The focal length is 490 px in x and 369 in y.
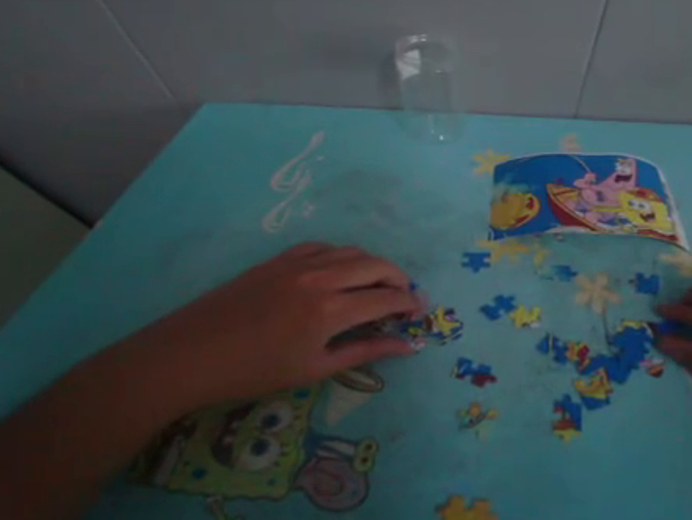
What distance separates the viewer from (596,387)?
0.950ft

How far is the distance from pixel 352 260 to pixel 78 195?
478mm

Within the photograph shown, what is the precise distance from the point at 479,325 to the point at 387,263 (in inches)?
3.15

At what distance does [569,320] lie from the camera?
1.022 ft

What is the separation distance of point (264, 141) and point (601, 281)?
1.087 feet

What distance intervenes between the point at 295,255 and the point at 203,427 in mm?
127

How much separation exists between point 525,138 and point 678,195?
0.492 ft

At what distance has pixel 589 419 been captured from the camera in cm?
28.3

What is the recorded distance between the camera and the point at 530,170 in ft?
1.187

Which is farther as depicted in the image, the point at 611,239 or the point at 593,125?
the point at 593,125

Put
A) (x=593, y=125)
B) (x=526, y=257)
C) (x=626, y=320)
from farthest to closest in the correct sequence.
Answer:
(x=593, y=125) → (x=526, y=257) → (x=626, y=320)

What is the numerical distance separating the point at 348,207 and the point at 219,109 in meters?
0.217

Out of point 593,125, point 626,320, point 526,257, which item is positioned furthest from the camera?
point 593,125

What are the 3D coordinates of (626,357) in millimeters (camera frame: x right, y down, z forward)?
(169, 82, 292)

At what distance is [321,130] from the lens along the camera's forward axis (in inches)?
18.02

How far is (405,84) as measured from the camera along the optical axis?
14.56 inches

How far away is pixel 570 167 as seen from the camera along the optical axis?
347 mm

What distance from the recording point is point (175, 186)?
449 mm

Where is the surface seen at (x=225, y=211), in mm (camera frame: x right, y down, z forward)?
(-92, -53, 423)

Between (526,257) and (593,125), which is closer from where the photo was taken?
(526,257)

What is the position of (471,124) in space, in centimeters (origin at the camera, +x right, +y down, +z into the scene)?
(11.3, -16.7, 43.5)

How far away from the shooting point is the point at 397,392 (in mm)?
318
